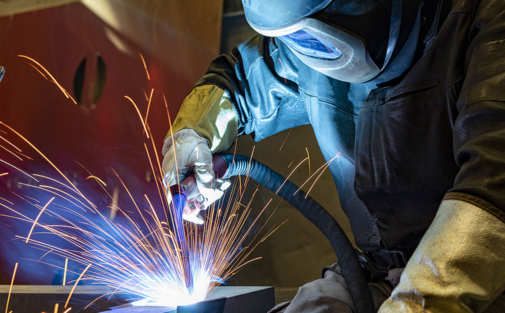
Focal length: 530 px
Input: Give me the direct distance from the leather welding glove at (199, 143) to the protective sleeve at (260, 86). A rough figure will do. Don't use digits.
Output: Nineteen centimetres.
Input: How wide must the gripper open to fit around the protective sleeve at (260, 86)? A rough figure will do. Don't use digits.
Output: Twenty-one centimetres.
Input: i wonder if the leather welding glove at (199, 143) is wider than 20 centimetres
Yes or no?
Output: No.
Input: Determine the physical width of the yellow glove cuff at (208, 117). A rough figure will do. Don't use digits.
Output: Fifteen centimetres.
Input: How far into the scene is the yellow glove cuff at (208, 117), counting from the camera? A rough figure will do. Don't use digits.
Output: One hundred eight centimetres.
